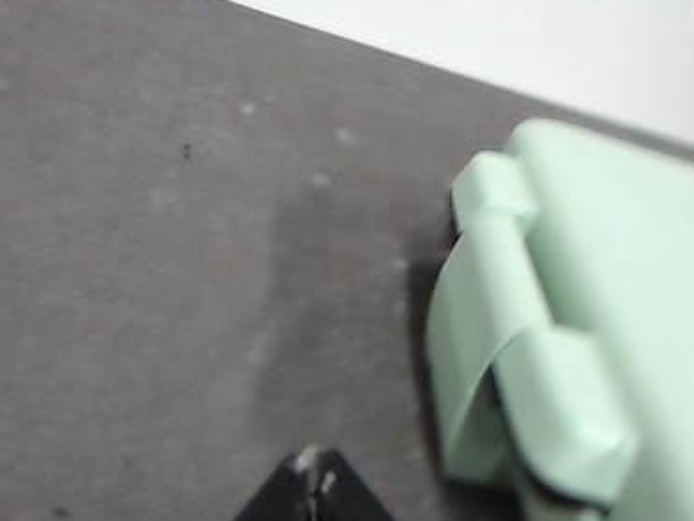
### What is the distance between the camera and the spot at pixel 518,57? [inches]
28.7

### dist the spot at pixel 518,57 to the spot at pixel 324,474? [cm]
66.5

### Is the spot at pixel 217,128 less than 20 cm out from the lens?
Nope

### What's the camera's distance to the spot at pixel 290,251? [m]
0.412

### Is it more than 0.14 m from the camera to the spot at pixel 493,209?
Yep

